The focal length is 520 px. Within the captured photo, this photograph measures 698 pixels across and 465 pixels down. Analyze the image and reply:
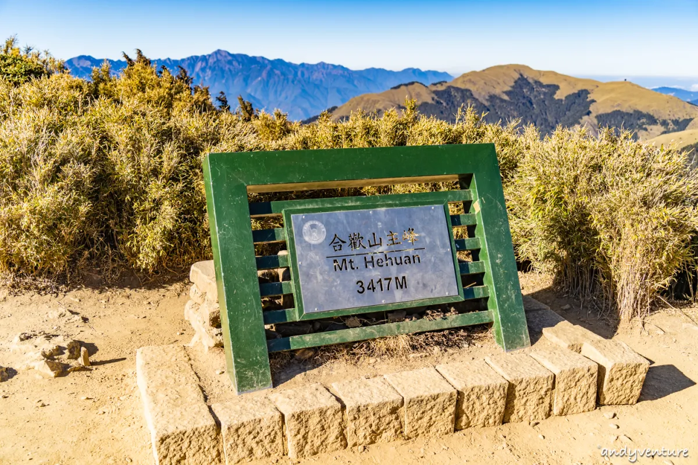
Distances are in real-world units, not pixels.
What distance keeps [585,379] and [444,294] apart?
3.26ft

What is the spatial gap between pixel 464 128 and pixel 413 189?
1682 mm

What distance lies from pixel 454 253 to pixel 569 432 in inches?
50.2

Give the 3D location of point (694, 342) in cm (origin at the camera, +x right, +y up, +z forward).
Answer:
(287, -92, 431)

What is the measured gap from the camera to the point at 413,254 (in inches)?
134

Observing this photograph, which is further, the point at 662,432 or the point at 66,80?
the point at 66,80

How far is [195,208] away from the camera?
528cm

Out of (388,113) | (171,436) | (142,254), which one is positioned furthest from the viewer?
(388,113)

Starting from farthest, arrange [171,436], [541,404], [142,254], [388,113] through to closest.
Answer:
1. [388,113]
2. [142,254]
3. [541,404]
4. [171,436]

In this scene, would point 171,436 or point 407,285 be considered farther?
point 407,285

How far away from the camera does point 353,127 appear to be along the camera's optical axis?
7.43m

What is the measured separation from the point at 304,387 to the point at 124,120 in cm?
423

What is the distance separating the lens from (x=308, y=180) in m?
3.29

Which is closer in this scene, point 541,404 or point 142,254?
point 541,404

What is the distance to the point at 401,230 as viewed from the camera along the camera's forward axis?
11.2 ft

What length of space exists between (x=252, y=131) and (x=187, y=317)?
3428 mm

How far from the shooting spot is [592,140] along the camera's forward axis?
5168 mm

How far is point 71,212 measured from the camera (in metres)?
4.69

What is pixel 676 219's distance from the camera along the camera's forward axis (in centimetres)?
436

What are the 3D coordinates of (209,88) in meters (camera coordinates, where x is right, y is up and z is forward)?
(-3.35, 3.45, 12.45)

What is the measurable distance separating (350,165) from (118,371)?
2246mm

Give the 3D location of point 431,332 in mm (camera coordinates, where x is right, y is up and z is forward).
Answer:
(562, -680, 3518)

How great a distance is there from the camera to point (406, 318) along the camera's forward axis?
3.51 metres
